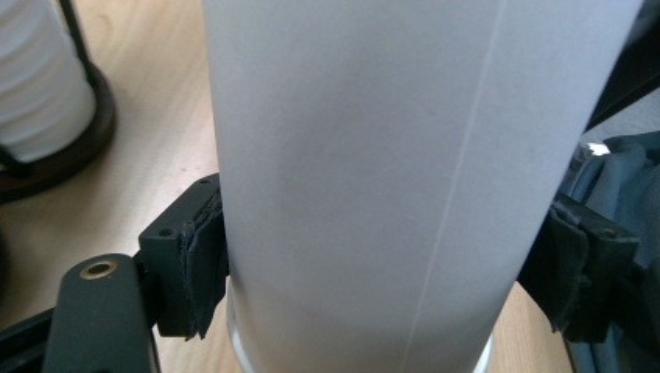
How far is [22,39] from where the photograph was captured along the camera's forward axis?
0.129 metres

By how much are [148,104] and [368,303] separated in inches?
8.20

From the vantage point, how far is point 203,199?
8.1 cm

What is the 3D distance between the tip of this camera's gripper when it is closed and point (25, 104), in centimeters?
14.8

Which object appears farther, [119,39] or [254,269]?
[119,39]

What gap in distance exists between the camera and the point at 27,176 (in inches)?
6.39

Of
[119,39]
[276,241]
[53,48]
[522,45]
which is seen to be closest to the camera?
[522,45]

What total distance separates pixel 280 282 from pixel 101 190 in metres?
0.161

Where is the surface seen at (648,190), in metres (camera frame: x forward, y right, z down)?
(0.274, 0.260, 0.003)

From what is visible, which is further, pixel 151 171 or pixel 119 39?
pixel 119 39

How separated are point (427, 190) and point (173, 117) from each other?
0.671ft

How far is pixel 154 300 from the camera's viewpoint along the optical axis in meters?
0.067

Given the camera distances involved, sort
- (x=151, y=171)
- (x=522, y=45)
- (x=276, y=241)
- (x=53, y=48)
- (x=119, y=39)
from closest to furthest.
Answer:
(x=522, y=45) → (x=276, y=241) → (x=53, y=48) → (x=151, y=171) → (x=119, y=39)

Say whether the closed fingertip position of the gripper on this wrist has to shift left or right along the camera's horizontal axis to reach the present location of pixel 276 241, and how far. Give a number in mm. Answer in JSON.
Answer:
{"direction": "left", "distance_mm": 20}

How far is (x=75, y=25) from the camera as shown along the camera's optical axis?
16.6 centimetres

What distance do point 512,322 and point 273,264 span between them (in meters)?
0.200

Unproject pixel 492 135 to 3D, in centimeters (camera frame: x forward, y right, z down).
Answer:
(4.7, 2.2, -0.7)

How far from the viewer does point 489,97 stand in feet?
0.143

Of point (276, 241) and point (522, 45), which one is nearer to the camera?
point (522, 45)

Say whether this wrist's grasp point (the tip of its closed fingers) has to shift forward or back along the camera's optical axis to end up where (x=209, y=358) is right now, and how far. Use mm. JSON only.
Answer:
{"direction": "forward", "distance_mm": 44}

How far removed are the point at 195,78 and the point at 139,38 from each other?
5.2 cm

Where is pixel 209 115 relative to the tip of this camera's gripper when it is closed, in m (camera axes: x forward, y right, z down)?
(0.110, -0.089, -0.049)

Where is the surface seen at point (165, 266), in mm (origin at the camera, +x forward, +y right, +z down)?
(67, -33, 16)

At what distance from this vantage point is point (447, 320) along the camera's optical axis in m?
0.065

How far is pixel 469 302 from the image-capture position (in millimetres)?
64

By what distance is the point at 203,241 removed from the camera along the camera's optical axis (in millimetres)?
74

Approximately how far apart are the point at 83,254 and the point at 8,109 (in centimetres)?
7.0
